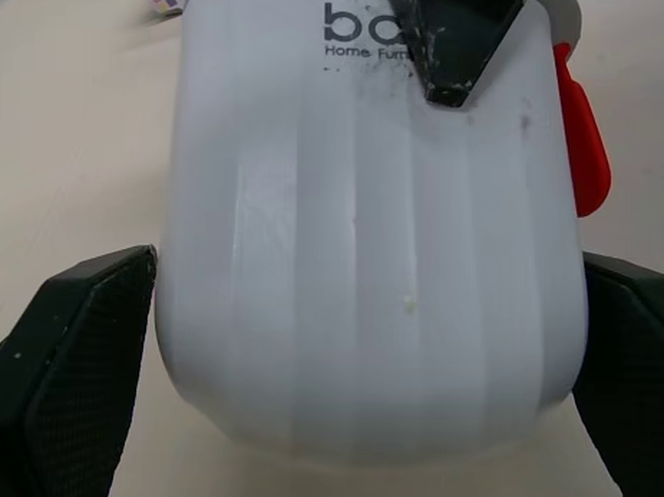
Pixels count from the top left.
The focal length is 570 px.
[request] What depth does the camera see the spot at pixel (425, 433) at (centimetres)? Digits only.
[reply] 7.6
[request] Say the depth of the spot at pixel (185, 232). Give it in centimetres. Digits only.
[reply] 7.7
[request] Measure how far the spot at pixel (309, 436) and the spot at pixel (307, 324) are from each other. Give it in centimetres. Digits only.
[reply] 1.7
